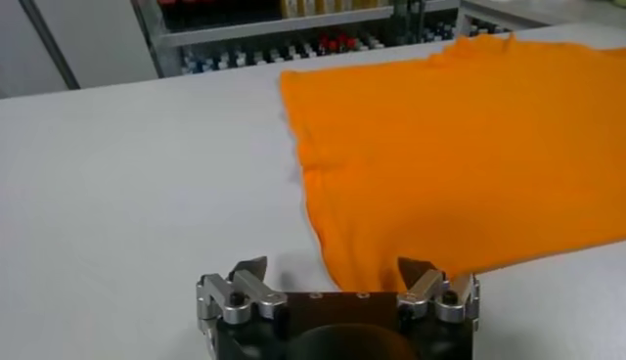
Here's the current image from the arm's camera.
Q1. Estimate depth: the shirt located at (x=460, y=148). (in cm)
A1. ~35.2 centimeters

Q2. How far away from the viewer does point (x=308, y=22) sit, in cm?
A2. ~120.2 centimeters

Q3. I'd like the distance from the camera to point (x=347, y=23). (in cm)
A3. ~142.5 centimeters

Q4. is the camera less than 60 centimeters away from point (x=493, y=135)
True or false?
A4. True

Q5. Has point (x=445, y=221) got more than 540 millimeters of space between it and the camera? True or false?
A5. False

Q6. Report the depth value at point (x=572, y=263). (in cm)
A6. ~23.4 centimeters

